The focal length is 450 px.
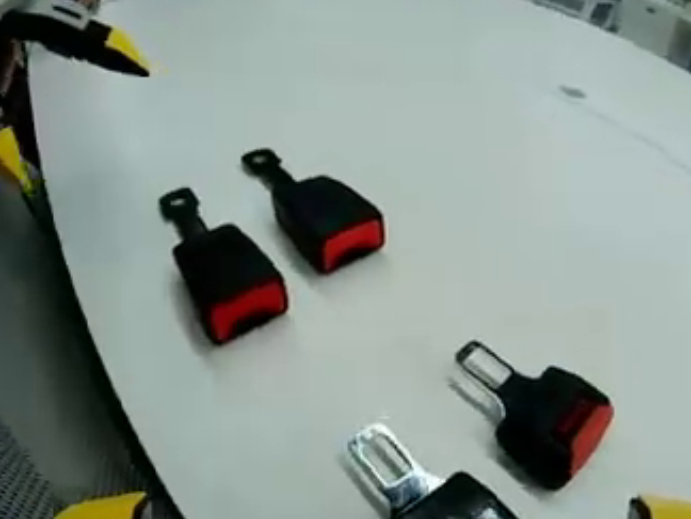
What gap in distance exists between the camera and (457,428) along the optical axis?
0.22 meters

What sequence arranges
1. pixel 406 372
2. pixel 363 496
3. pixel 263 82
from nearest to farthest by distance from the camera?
pixel 363 496
pixel 406 372
pixel 263 82

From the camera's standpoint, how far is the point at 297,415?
8.92 inches

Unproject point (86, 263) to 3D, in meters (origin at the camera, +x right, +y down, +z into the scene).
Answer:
(-0.200, -0.002, 0.309)

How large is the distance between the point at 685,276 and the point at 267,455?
0.37m

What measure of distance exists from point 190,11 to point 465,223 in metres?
0.86

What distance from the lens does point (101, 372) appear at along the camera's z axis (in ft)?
0.80

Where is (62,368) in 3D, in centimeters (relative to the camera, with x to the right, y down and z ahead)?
(-18.4, 6.4, 24.5)

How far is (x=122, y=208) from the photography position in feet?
1.18

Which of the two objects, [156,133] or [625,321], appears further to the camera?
[156,133]

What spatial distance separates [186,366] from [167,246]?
112mm

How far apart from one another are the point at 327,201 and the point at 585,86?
22.19 inches

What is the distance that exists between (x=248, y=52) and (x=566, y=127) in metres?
0.46

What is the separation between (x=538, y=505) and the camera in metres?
0.19

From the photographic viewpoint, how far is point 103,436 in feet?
0.70

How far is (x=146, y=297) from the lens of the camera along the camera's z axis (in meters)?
0.28

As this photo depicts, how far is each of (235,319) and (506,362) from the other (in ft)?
0.53

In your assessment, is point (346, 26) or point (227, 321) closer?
point (227, 321)

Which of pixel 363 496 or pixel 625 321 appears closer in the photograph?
pixel 363 496

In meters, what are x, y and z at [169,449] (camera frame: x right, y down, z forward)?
(-0.093, 0.096, 0.208)

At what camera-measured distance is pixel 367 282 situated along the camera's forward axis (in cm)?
29.8

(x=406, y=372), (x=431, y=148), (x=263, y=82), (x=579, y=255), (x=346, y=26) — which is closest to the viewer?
(x=406, y=372)

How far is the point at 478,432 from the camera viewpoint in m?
0.22
